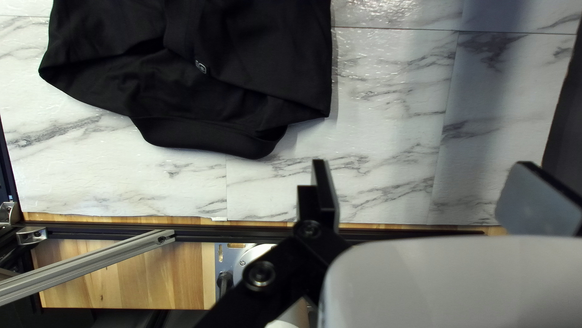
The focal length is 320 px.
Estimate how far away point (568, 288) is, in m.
0.065
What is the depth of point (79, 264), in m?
0.386
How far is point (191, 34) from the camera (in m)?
0.381
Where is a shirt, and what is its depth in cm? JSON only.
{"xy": [243, 66], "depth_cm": 39.6}
